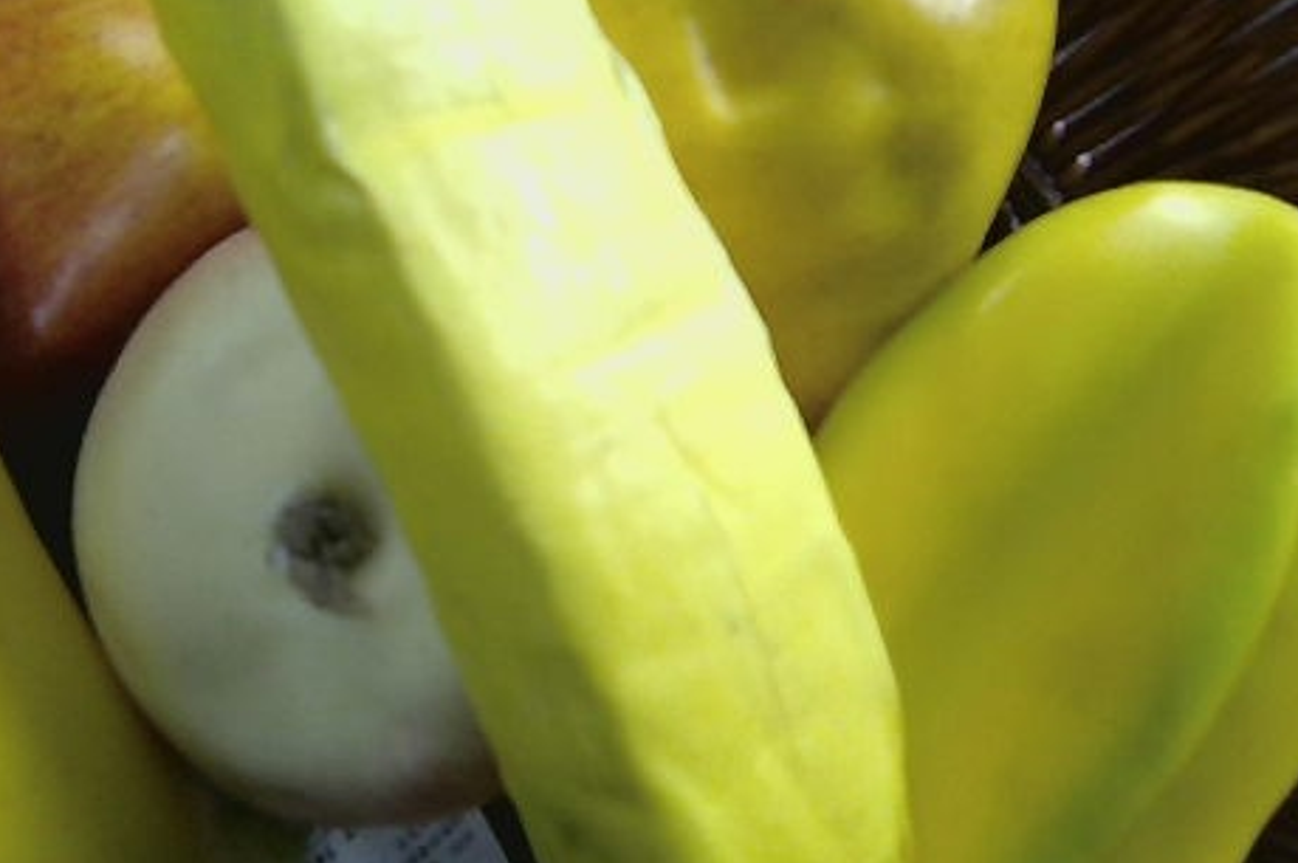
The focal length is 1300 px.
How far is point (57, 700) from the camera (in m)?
0.145
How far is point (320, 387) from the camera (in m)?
0.143
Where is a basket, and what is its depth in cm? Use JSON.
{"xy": [1257, 40], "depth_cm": 17.0}
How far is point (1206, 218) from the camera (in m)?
0.144
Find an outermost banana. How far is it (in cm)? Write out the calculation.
Pixel: (529, 314)
Endpoints: (326, 362), (693, 201)
Size in pixels = √((693 - 326)² + (362 - 201)²) = 401 px
Physical size ≈ 3.5 cm
Depth = focal length × physical size / size in pixels = 1300 × 3.5 / 401 = 11.3 cm
